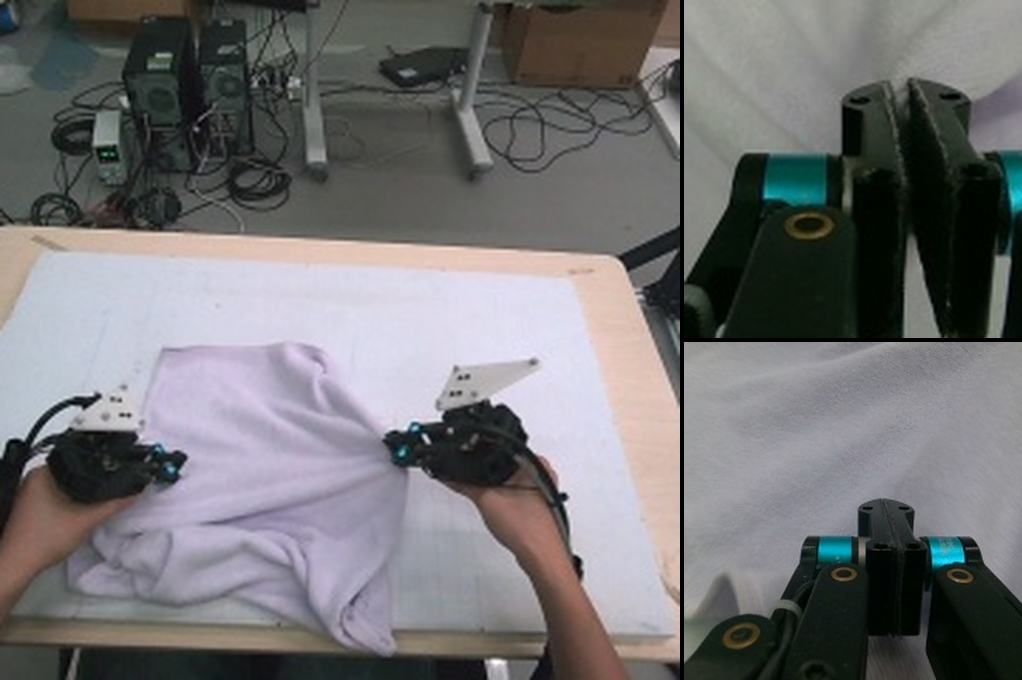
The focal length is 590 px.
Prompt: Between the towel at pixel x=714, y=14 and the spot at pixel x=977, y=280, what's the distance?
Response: 0.170m.

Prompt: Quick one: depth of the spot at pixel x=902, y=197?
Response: 0.082m.

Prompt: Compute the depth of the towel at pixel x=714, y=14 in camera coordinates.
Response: 0.219m.

